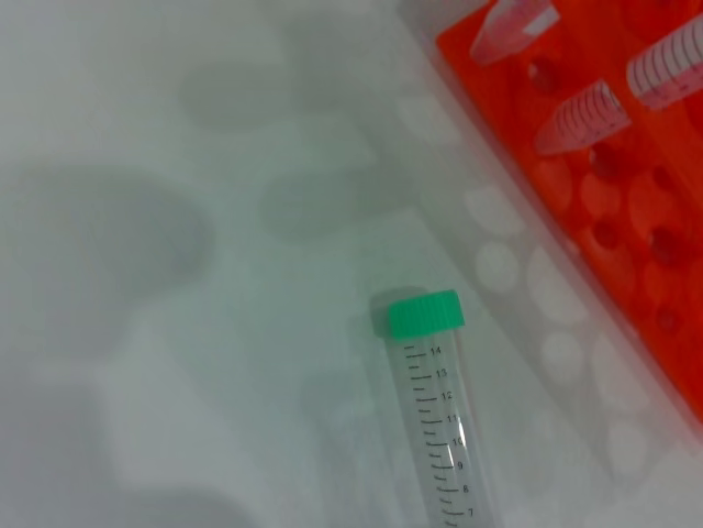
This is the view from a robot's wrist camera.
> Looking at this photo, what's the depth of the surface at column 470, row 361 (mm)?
200 millimetres
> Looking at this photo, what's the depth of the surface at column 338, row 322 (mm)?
186 millimetres
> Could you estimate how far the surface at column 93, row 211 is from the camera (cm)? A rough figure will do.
17 centimetres
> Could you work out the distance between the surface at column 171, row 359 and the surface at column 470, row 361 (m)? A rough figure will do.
0.09 metres
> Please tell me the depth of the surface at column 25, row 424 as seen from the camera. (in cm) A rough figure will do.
15 centimetres
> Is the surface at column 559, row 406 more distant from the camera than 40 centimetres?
no
